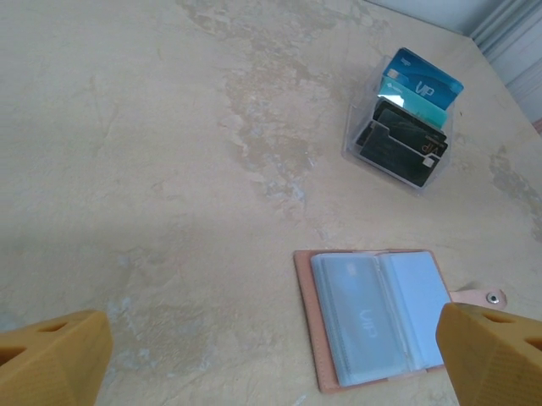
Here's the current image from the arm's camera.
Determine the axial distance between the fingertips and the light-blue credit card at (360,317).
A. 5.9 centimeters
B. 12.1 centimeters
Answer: B.
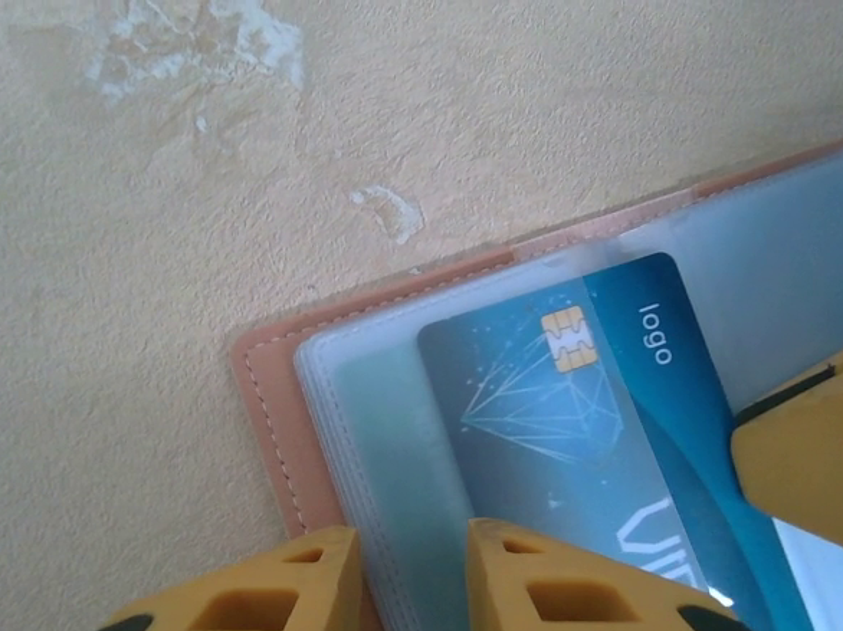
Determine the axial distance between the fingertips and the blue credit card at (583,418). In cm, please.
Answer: 1.7 centimeters
